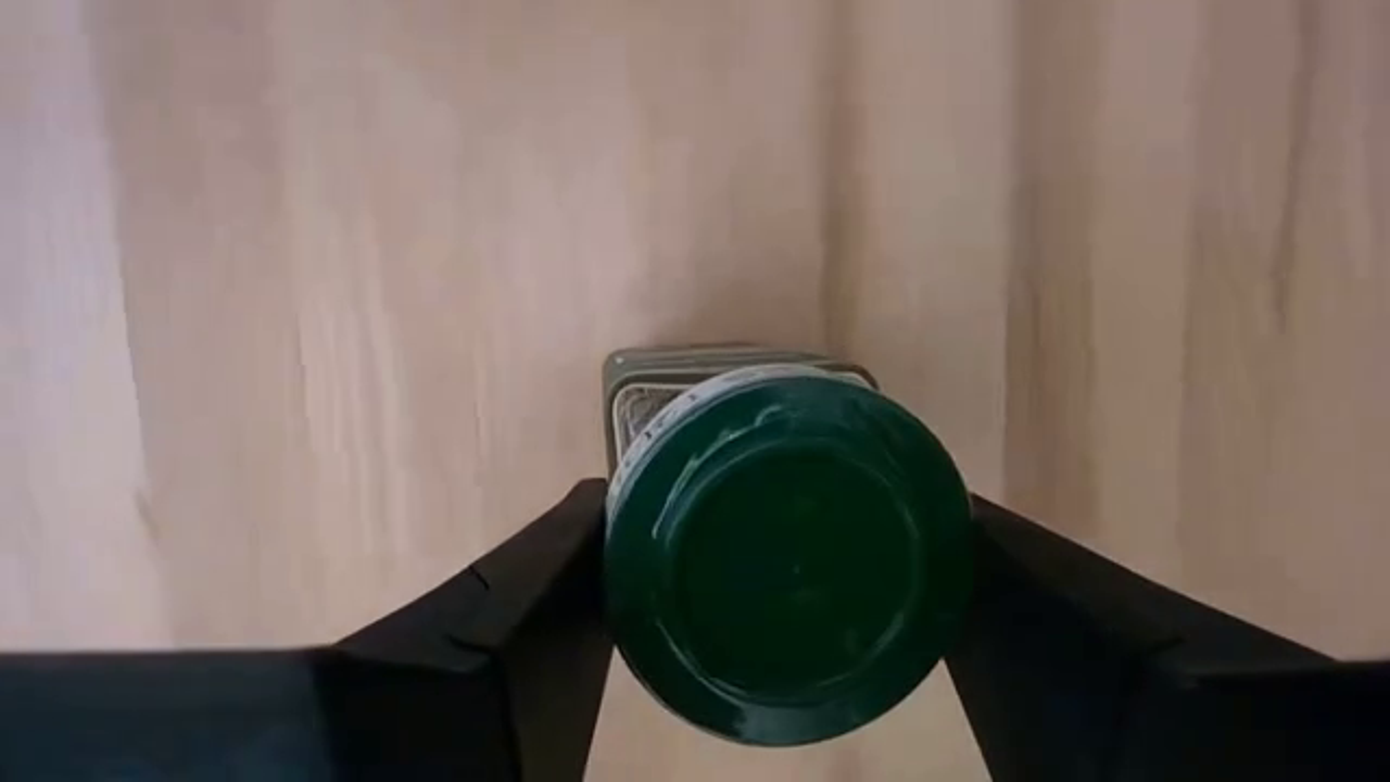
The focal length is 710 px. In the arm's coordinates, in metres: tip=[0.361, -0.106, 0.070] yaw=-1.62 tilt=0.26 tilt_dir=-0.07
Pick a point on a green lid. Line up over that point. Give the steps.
Green lid: pixel (787, 576)
Spot straight below the gripper: (765, 520)
Gap right in the image ≈ 0.000 m
Gap up in the image ≈ 0.002 m
Image right, in the arm's axes = (cos(yaw), sin(yaw)) = (cos(-1.62), sin(-1.62)) = (-0.049, -0.999)
Image up, in the arm's axes = (-sin(yaw), cos(yaw)) = (0.999, -0.049)
Move = gap right × image right + gap up × image up = 0.000 × (-0.049, -0.999) + 0.002 × (0.999, -0.049) = (0.002, 0.000) m
Goal = tip + move = (0.361, -0.106) + (0.002, 0.000) = (0.363, -0.106) m
Length of the move = √(0.002² + 0.000²) = 0.002 m
Already lined up (within 0.02 m)? 0.002 < 0.02, so yes
